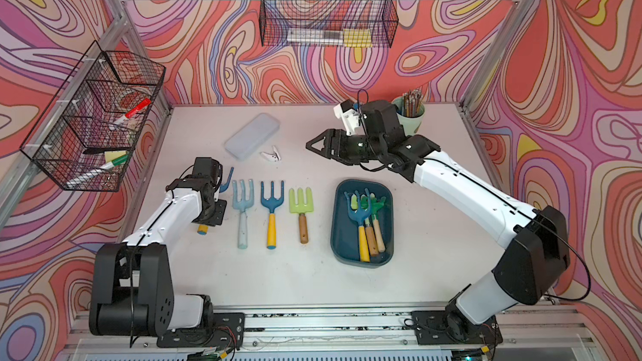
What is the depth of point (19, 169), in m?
0.600
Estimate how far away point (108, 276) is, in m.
0.429
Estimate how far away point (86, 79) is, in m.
0.763
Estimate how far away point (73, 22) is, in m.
0.774
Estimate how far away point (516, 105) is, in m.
0.989
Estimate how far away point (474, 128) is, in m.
1.222
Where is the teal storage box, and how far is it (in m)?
(345, 244), 0.870 m
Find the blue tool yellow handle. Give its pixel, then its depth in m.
(360, 215), 0.926 m
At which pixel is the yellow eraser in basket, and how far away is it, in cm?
(358, 34), 92.6 cm
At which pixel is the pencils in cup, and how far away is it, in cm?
(412, 99), 99.5 cm
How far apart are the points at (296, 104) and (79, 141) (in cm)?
74.1
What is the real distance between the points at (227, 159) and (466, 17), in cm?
90.7
